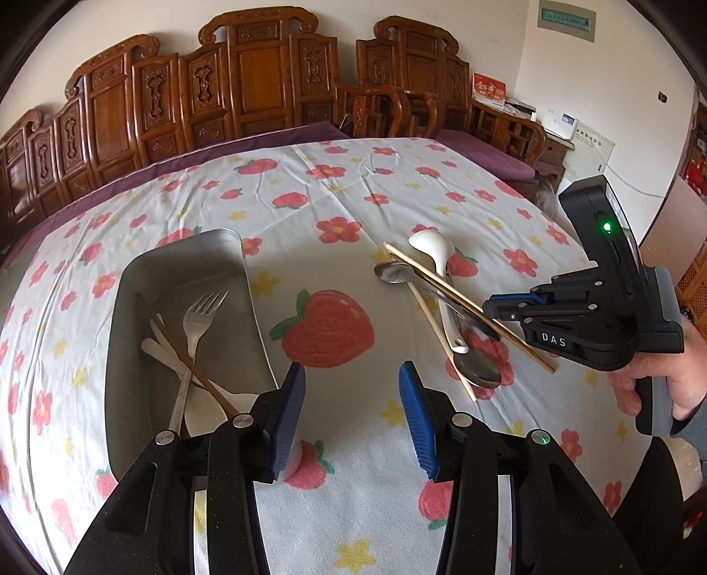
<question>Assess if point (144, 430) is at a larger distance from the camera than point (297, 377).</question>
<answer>yep</answer>
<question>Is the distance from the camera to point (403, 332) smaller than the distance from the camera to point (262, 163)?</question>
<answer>yep</answer>
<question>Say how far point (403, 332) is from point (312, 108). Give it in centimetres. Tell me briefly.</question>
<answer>They're about 116.2 cm apart.</answer>
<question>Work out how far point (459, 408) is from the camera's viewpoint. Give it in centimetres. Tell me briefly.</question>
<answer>That's 18.3 cm.</answer>
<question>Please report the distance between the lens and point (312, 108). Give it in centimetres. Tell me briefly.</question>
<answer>96.6 cm, roughly.</answer>
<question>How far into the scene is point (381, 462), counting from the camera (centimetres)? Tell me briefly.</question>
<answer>Point (381, 462) sits about 15.7 cm away.</answer>
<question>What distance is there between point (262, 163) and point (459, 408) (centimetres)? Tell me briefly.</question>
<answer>That's roughly 50.0 cm.</answer>
